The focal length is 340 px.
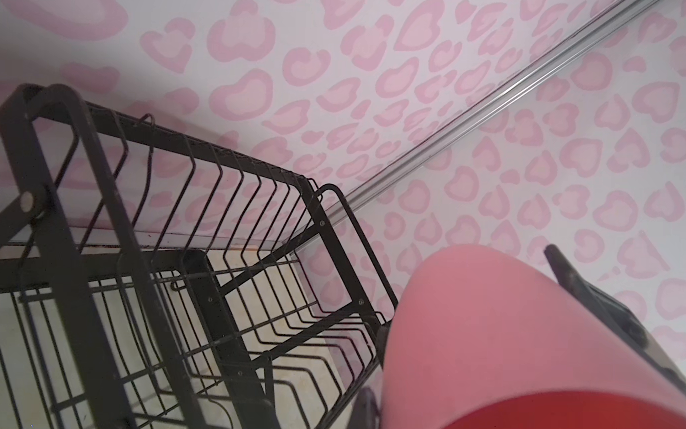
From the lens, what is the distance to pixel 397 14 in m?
0.389

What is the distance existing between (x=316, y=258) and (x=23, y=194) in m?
0.684

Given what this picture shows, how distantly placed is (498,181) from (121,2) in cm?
63.2

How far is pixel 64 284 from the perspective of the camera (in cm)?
14.4

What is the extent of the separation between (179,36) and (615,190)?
713 millimetres

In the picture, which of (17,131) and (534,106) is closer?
(17,131)

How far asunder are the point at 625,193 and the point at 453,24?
1.457 ft

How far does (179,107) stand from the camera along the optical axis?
1.206 ft

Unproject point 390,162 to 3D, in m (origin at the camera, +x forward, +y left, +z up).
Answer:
(0.723, -0.105, 0.104)

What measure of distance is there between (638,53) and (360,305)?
2.268 ft

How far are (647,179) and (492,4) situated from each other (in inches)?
16.75

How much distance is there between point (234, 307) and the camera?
0.563 metres

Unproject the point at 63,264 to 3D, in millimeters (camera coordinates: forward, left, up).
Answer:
(145, 109, -19)

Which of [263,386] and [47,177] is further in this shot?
[263,386]

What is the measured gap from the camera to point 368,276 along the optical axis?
76.2 centimetres

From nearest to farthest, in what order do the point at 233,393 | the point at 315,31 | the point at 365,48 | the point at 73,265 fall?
1. the point at 73,265
2. the point at 315,31
3. the point at 365,48
4. the point at 233,393

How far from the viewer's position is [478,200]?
0.678 meters

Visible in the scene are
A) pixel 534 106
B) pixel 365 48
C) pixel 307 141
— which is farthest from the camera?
pixel 534 106

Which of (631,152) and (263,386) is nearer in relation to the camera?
(263,386)

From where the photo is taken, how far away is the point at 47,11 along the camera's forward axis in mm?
252

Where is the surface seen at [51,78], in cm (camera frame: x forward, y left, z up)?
(29.0, 22.7, 10.0)

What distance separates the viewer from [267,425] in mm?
418

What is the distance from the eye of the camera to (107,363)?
134 millimetres
